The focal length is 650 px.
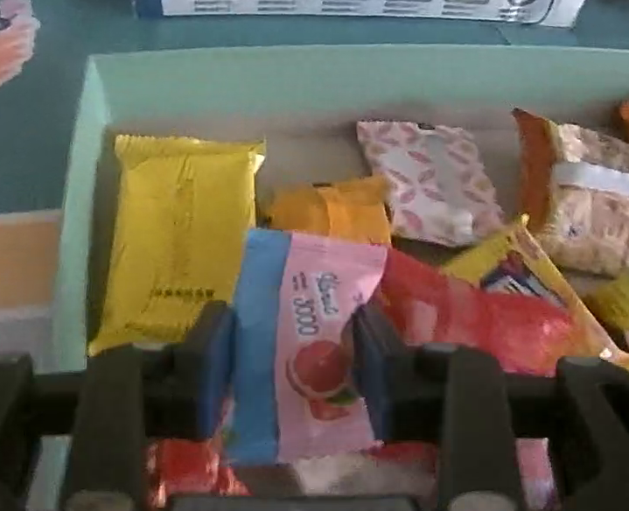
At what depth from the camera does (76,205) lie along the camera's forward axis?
0.233 metres

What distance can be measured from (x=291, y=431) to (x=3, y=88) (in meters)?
0.284

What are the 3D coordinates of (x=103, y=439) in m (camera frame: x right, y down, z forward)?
(-0.026, 0.023, 0.076)

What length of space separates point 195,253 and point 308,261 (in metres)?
0.104

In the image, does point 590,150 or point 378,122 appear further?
point 378,122

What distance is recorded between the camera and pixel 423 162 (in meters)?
0.310

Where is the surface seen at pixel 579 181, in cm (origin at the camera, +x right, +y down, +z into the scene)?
(12.0, -3.0, 27.6)

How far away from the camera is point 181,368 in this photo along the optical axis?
0.348 ft

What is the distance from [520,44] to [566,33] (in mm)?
45

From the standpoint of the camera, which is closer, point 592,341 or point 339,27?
point 592,341

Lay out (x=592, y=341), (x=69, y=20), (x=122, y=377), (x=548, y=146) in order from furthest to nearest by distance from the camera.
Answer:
1. (x=69, y=20)
2. (x=548, y=146)
3. (x=592, y=341)
4. (x=122, y=377)

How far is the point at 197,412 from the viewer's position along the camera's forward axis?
0.335ft

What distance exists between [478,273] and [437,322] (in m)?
0.054

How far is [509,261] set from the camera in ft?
0.840

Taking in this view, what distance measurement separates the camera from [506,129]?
0.342 metres

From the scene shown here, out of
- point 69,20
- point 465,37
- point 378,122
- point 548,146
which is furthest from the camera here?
point 465,37

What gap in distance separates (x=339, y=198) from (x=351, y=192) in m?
0.011

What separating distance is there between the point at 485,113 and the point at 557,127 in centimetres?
5.0

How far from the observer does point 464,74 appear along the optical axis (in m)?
0.311

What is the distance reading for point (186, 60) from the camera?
27.9 centimetres

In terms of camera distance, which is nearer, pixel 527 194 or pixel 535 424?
pixel 535 424

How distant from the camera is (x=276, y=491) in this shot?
0.212m

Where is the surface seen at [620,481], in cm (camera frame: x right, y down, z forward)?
(3.5, 2.7, 6.6)
